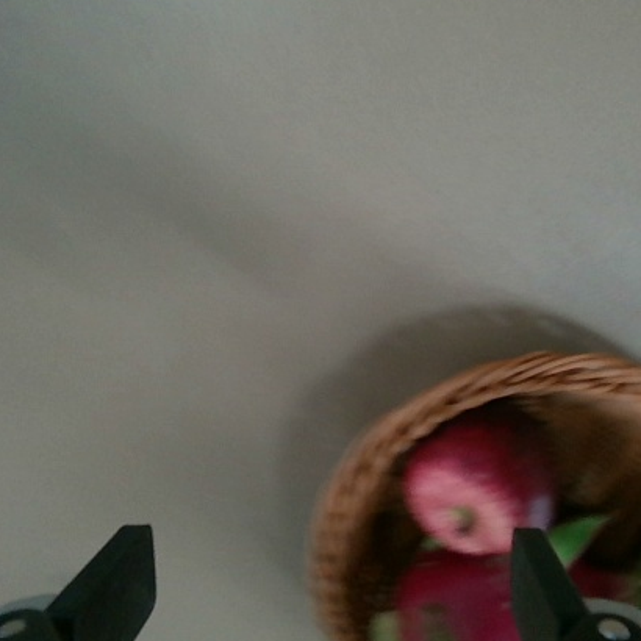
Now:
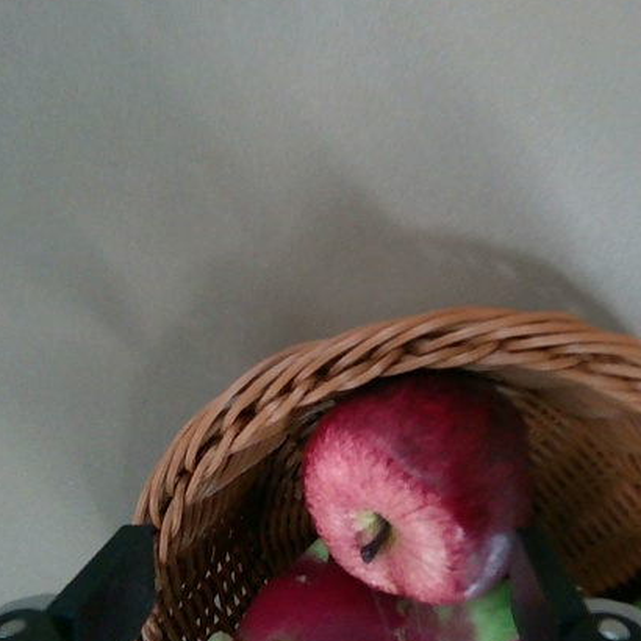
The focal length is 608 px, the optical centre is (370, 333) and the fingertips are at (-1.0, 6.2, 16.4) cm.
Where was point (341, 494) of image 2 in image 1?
[433, 502]
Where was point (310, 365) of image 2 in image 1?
[394, 428]
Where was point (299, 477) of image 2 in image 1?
[405, 498]
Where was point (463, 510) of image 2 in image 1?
[510, 489]
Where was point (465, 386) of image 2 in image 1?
[495, 412]
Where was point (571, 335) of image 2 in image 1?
[548, 363]
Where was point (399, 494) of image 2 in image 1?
[468, 492]
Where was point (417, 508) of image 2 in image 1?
[482, 497]
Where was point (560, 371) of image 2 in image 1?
[549, 387]
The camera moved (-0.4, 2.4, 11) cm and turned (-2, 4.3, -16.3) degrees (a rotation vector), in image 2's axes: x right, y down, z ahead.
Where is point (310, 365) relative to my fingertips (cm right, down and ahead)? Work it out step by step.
Same point in image 1: (394, 428)
Lens distortion: small
With the camera's turn undone = (394, 428) rotated by (2, -4.3, 16.3) degrees = (324, 403)
Disparity in y = 403 - 365 = 38 px
Pixels from centre = 403 - 333 = 70 px
Depth = (focal length × move down - pixels from centre × move ahead) / disparity = (608 × 2.4 - 70 × 11) / 38 = (1459.2 - 770) / 38 = 689.2 / 38 = 18.1 cm
Right of the camera = (x - centre x) × depth / focal length = (310 - 370) × 18.1 / 608 = -1.8 cm
Down from the camera = (y - centre y) × depth / focal length = (365 - 333) × 18.1 / 608 = 1.0 cm
Offset = (right, down, depth) - fingertips = (-1.8, 1.0, 18.1) - (-1.0, 6.2, 16.4) = (-0.8, -5.2, 1.7) cm
Would the fingertips close on that exact spot? no
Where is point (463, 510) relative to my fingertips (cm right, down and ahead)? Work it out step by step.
Same point in image 1: (510, 489)
Lens distortion: small
With the camera's turn undone = (510, 489) rotated by (2, -4.3, 16.3) degrees = (417, 491)
Disparity in x = 417 - 463 = -46 px
Pixels from centre = 417 - 370 = 47 px
Depth = (focal length × move right - pixels from centre × move ahead) / disparity = (608 × (-0.4) - 47 × 11) / (-46) = (-243.2 - 517) / (-46) = -760.2 / (-46) = 16.5 cm
Right of the camera = (x - centre x) × depth / focal length = (463 - 370) × 16.5 / 608 = 2.5 cm
Down from the camera = (y - centre y) × depth / focal length = (510 - 333) × 16.5 / 608 = 4.8 cm
Offset = (right, down, depth) - fingertips = (2.5, 4.8, 16.5) - (-1.0, 6.2, 16.4) = (3.5, -1.4, 0.1) cm
Would the fingertips close on that exact spot? maybe
